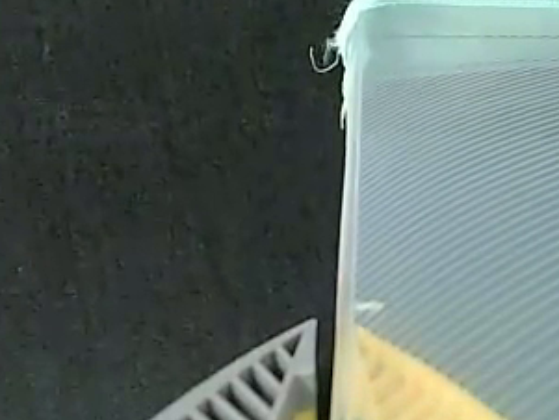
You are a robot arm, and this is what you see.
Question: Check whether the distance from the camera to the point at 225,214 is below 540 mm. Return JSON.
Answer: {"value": true}

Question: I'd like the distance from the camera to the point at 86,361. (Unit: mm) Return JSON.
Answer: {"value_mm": 276}

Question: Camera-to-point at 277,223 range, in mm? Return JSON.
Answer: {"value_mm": 262}

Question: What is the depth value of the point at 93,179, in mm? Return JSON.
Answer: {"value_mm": 268}

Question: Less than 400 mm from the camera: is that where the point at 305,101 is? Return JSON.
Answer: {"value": true}

